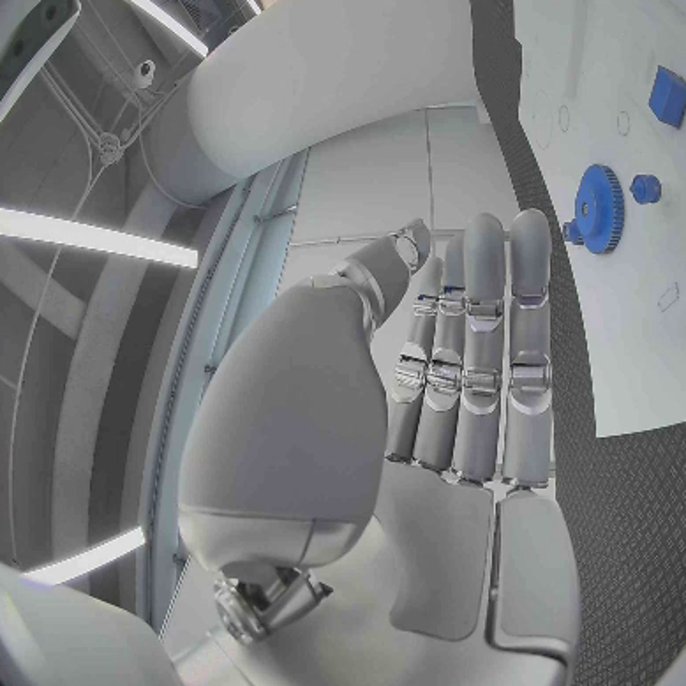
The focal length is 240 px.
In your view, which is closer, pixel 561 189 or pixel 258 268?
pixel 561 189

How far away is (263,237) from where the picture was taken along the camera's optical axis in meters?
1.609

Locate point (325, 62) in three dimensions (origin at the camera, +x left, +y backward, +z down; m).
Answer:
(0.103, -0.756, -0.956)

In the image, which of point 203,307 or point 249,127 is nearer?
point 249,127

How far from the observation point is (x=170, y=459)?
144.2 cm

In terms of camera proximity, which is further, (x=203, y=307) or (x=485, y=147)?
(x=203, y=307)

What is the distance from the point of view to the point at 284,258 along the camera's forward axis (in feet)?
4.611

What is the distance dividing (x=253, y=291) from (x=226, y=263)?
0.941 feet

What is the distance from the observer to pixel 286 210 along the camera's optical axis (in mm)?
1546

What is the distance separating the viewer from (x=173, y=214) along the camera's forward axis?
151.3cm

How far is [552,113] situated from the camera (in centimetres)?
14.5

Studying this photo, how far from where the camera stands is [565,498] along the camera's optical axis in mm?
202

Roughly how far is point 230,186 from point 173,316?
0.825m

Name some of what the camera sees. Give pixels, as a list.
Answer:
- gear (602,210)
- board (681,341)

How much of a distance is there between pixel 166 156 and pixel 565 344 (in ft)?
6.958

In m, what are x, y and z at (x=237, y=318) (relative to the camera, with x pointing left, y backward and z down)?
(0.718, -1.551, -0.126)

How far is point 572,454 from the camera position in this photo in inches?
7.75

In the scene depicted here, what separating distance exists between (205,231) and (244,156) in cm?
53.2
